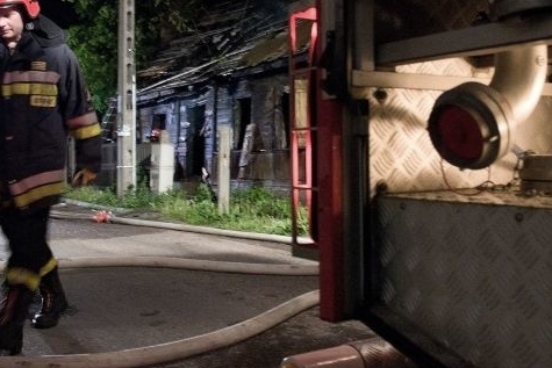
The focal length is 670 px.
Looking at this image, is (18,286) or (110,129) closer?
(18,286)

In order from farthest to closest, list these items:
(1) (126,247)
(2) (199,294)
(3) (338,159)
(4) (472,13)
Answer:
(1) (126,247) > (2) (199,294) > (4) (472,13) > (3) (338,159)

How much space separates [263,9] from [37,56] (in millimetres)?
15616

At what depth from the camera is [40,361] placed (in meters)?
3.24

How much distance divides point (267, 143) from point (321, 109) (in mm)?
13187

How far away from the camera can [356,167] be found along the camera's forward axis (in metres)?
2.62

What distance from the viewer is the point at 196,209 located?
11842 mm

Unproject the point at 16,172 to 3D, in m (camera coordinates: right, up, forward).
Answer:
(-1.46, 0.07, 3.76)

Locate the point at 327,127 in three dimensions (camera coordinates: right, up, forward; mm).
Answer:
(202, 225, 2630)

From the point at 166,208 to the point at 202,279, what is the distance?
6911mm

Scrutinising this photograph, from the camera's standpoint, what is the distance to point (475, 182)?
3205mm

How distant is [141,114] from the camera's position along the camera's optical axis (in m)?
23.2

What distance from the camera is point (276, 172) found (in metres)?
15.4

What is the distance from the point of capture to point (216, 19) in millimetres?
20565

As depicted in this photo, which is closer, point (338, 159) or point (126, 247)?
point (338, 159)

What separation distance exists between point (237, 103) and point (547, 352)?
15.4 metres

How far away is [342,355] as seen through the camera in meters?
2.46

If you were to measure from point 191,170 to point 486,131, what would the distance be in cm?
1782

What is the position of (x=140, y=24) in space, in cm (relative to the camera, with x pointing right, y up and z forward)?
(-432, 506, 2098)

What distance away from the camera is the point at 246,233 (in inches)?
349

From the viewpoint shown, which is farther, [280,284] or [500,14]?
[280,284]

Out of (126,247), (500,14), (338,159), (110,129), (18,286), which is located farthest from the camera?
(110,129)

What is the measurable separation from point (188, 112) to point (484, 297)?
1818 cm
